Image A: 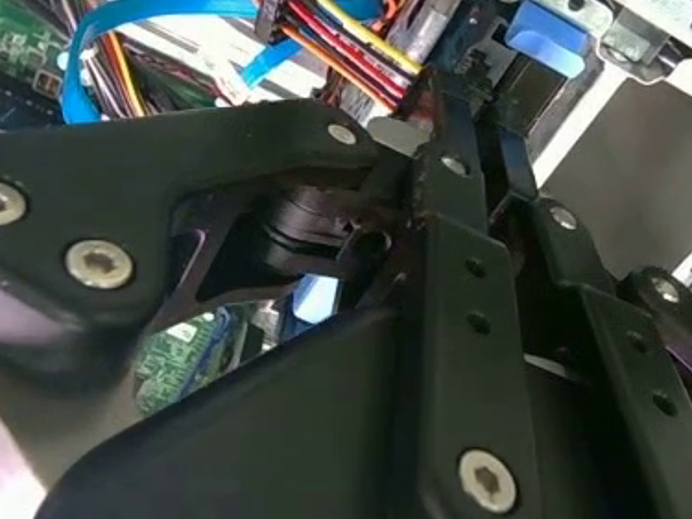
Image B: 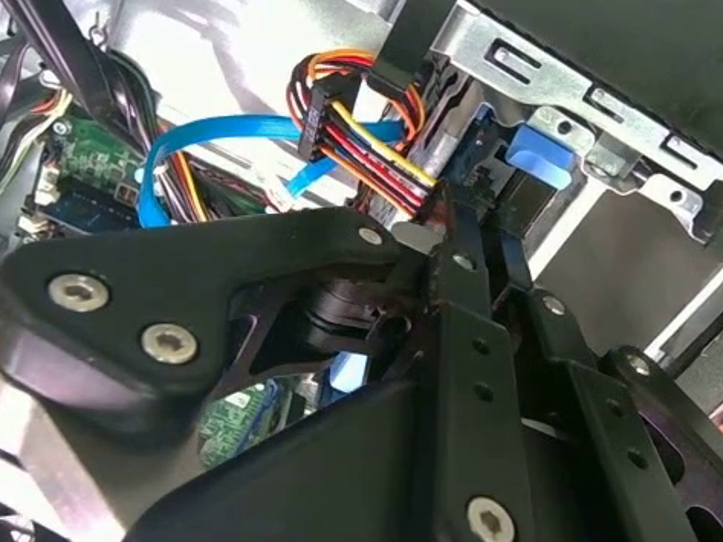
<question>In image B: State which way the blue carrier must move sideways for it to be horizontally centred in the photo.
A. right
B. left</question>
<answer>B.</answer>
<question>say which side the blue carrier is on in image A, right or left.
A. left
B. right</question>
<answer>B.</answer>
